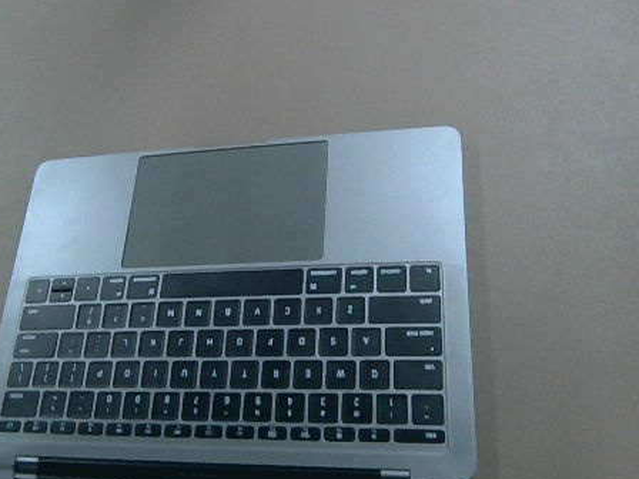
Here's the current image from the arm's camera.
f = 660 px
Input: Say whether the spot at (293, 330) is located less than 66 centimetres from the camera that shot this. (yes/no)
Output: yes
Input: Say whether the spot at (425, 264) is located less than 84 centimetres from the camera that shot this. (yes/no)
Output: yes
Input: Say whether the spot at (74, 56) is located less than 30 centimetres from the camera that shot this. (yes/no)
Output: no
